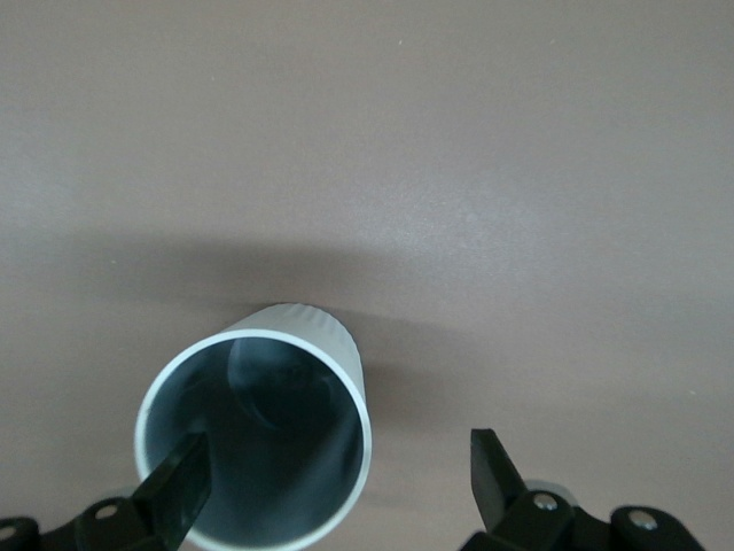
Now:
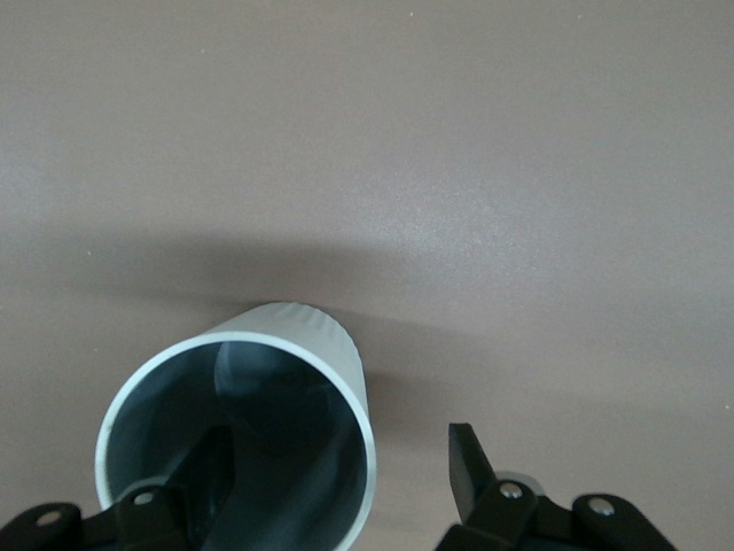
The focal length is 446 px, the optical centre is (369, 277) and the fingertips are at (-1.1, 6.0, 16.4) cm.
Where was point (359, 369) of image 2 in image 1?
[358, 362]
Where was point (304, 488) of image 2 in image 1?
[309, 466]
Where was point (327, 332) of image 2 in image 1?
[329, 329]
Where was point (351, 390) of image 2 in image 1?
[352, 381]
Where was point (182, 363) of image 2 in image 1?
[202, 358]
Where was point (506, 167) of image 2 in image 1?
[488, 178]
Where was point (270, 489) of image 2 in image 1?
[280, 468]
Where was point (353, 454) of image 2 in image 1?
[352, 438]
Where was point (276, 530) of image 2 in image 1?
[286, 500]
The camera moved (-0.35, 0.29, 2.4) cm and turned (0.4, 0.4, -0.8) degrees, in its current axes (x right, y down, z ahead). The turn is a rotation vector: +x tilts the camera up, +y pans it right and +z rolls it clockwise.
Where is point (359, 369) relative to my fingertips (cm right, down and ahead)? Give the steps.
In image 1: (358, 362)
Lens distortion: small
Without the rotation = (358, 362) rotated by (-0.4, -0.4, 0.8) degrees = (354, 365)
Disparity in x = 354 − 359 = -5 px, too small to triangulate
Depth by eye ≈ 19.5 cm
Right of the camera = (x − centre x) × depth ÷ focal length = (359 − 369) × 19.5 ÷ 446 = -0.4 cm
Down from the camera = (y − centre y) × depth ÷ focal length = (369 − 277) × 19.5 ÷ 446 = 4.0 cm
From the fingertips = (right, down, depth) − fingertips = (-0.4, 4.0, 19.5) − (-1.1, 6.0, 16.4) = (0.7, -2.0, 3.1) cm
Between the fingers? no
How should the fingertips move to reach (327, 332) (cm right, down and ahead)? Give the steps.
In image 1: (329, 329)
Lens distortion: small
Without the rotation = (329, 329) rotated by (-0.4, -0.4, 0.8) degrees = (325, 332)
Disparity in x = 325 − 327 = -2 px, too small to triangulate
Depth by eye ≈ 18.2 cm
Right of the camera = (x − centre x) × depth ÷ focal length = (327 − 369) × 18.2 ÷ 446 = -1.7 cm
Down from the camera = (y − centre y) × depth ÷ focal length = (332 − 277) × 18.2 ÷ 446 = 2.2 cm
From the fingertips = (right, down, depth) − fingertips = (-1.7, 2.2, 18.2) − (-1.1, 6.0, 16.4) = (-0.6, -3.8, 1.8) cm
Between the fingers? no
